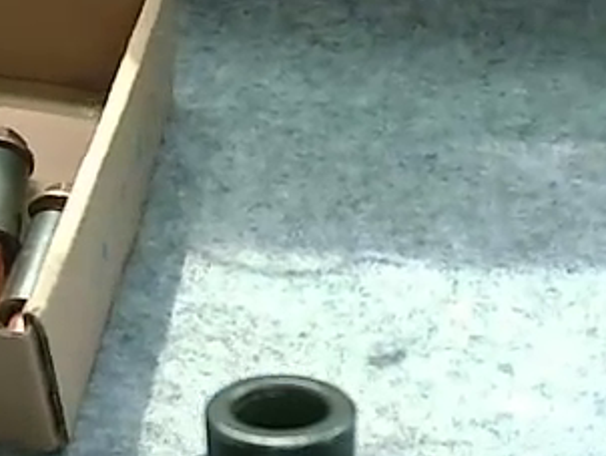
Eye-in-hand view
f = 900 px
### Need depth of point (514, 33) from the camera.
roughly 395 millimeters

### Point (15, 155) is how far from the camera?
roughly 286 millimeters

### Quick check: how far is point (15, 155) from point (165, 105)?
roughly 55 millimeters

